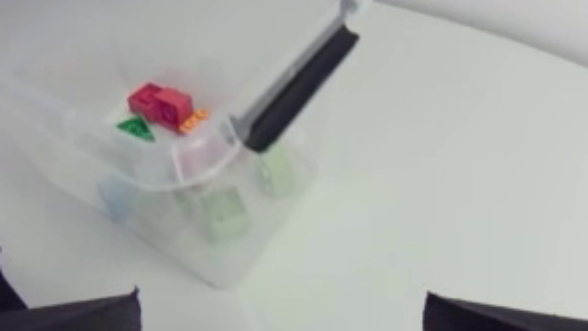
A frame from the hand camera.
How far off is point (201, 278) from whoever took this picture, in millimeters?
About 331 millimeters from the camera.
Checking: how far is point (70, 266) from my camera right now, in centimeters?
Looks like 34.2 centimeters.
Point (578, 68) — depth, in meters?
Point (578, 68) sits about 0.488 meters away.
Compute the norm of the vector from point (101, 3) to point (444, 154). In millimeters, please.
I'd say 352 millimeters.
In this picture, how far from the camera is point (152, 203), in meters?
It's about 0.255 meters away.
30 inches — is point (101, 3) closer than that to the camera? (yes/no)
Yes
